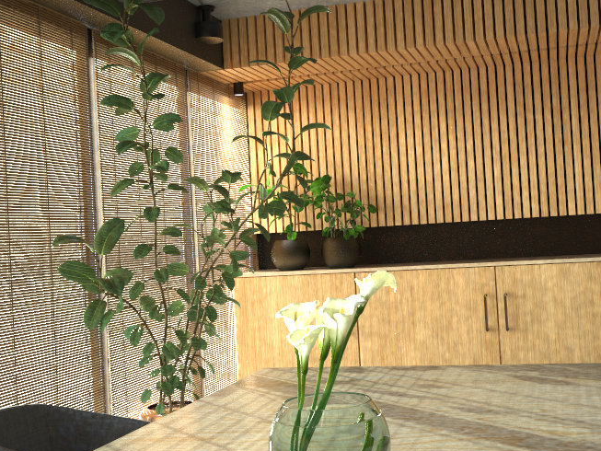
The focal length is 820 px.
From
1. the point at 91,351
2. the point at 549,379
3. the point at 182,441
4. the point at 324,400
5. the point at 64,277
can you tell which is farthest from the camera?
the point at 91,351

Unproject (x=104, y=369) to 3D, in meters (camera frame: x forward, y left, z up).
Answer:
(5.54, 1.31, -0.96)

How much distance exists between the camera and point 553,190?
289 inches

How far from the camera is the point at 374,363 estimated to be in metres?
7.22

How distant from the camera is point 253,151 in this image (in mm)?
8219

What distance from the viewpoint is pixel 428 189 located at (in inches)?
302

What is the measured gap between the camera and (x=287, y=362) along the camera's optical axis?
747 centimetres

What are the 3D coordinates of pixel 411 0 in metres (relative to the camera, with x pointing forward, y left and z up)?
(6.62, -0.91, 1.84)

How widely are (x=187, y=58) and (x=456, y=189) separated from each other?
2754 mm

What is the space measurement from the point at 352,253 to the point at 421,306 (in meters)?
0.83

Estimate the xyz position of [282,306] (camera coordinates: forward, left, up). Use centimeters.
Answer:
(749, 17, -74)

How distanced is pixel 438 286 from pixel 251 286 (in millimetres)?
1732

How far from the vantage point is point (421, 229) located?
7.90 m

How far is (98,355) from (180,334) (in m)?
0.54

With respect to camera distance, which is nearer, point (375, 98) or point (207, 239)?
point (207, 239)

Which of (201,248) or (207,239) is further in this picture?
(201,248)

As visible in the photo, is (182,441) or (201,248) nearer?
(182,441)

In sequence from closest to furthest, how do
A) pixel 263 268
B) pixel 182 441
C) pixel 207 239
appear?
1. pixel 182 441
2. pixel 207 239
3. pixel 263 268

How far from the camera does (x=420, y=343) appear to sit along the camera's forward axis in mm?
7099

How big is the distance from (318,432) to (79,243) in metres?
3.78

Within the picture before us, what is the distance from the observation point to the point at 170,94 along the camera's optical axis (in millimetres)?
6655

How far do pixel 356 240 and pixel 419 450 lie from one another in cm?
523

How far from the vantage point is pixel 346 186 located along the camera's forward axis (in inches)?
312
